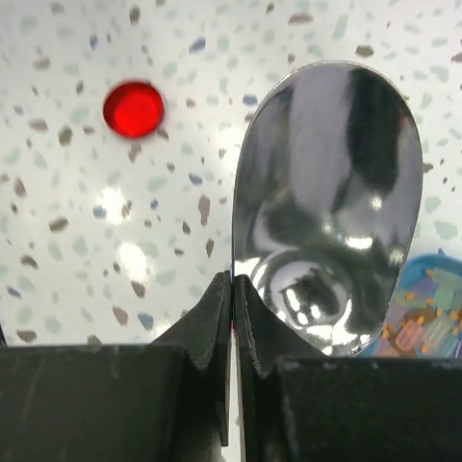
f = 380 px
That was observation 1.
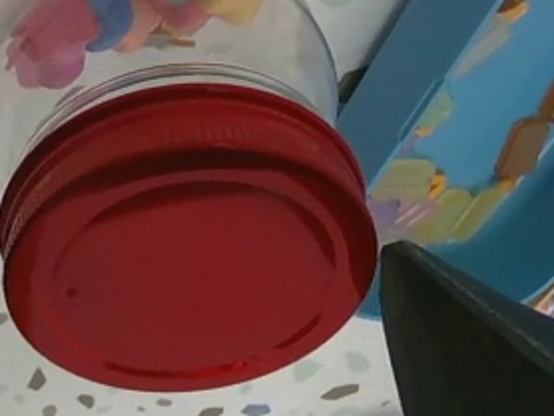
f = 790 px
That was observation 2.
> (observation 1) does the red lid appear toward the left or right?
left
